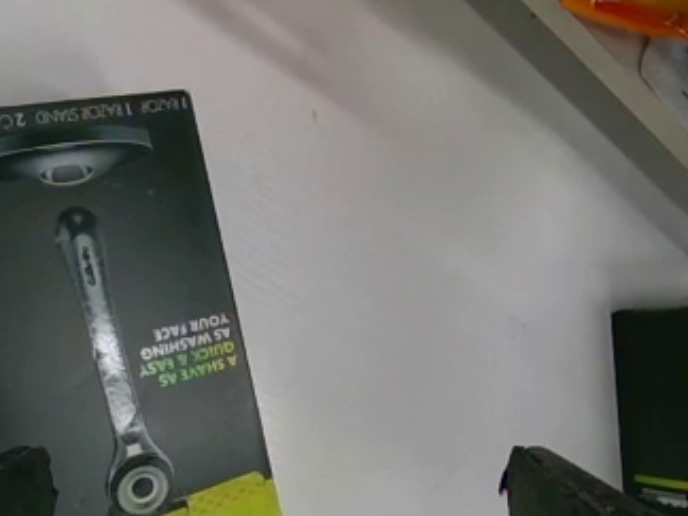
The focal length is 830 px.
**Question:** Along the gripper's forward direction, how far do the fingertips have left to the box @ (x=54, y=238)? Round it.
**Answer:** Approx. 11 centimeters.

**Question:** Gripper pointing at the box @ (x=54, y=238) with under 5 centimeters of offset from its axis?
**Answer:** No

